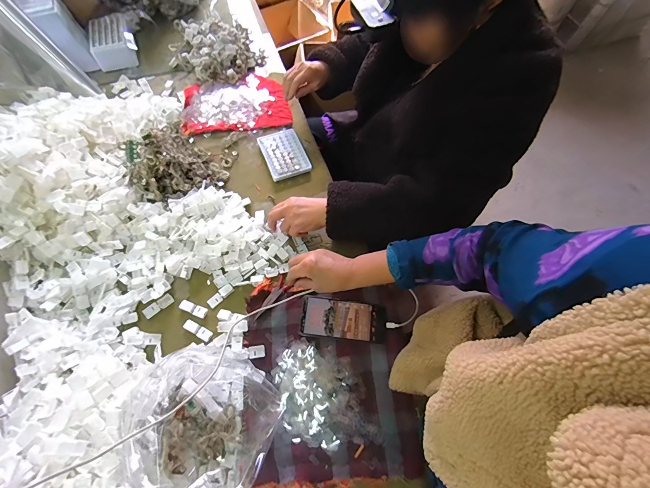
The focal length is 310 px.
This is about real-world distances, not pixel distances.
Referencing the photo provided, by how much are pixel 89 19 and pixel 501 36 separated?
1028 millimetres

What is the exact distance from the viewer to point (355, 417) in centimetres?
52.8

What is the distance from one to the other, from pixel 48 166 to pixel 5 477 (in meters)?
0.504

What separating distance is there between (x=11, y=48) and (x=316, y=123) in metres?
0.751

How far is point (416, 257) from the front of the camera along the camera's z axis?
0.446 meters

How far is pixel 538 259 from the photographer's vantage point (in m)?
0.285

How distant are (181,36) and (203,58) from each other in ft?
0.491

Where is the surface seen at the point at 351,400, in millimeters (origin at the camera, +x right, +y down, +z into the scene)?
(45, 269, 538)

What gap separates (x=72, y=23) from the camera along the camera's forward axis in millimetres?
784

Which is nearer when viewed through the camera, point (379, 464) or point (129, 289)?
point (379, 464)

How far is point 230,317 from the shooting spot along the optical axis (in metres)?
0.589

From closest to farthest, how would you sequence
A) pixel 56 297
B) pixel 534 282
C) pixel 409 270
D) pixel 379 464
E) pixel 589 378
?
pixel 589 378
pixel 534 282
pixel 409 270
pixel 379 464
pixel 56 297

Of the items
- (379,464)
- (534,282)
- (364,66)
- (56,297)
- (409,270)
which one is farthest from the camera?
(364,66)

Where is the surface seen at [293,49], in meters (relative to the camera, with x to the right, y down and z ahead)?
(-0.124, -0.761, 1.225)

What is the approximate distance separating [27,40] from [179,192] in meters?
0.446

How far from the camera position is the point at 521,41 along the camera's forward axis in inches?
21.41

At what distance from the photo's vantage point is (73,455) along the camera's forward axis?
1.457 feet

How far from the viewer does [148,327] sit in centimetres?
58.7

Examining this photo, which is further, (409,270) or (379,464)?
(379,464)

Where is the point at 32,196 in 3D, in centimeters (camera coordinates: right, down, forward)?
(-55.3, -9.0, 59.4)

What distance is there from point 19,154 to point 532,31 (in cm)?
93.9

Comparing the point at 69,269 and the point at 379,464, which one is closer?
the point at 379,464

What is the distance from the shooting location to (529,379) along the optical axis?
0.197 m
